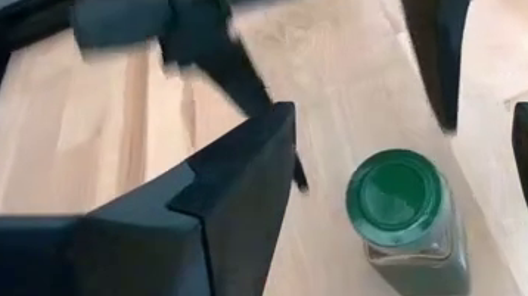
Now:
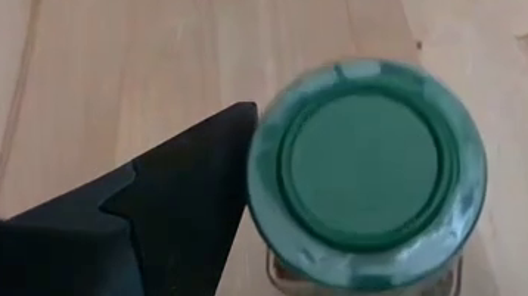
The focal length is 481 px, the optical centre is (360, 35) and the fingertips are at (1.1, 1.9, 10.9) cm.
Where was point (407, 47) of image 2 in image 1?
[431, 123]
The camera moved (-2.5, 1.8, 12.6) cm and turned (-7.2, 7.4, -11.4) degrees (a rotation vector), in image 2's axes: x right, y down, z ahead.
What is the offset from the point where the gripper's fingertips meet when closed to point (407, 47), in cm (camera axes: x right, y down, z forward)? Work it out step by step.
Match in image 1: (431, 123)
Lens distortion: small
Without the rotation = (431, 123) rotated by (7.2, -7.4, 11.4) degrees = (356, 67)
Parallax in x = 356 − 407 = -51 px
Pixels from centre = 356 − 360 = -4 px
Depth = (focal length × move right − pixels from centre × move ahead) ÷ parallax = (481 × (-2.5) − (-4) × 12.6) ÷ (-51) = (-1202.5 − (-50.4)) ÷ (-51) = -1152.1 ÷ (-51) = 22.6 cm
Right of the camera = (x − centre x) × depth ÷ focal length = (407 − 360) × 22.6 ÷ 481 = 2.2 cm
Down from the camera = (y − centre y) × depth ÷ focal length = (47 − 35) × 22.6 ÷ 481 = 0.6 cm
From the fingertips = (right, down, depth) − fingertips = (2.2, 0.6, 22.6) − (1.1, 1.9, 10.9) = (1.1, -1.3, 11.7) cm
Between the fingers? no
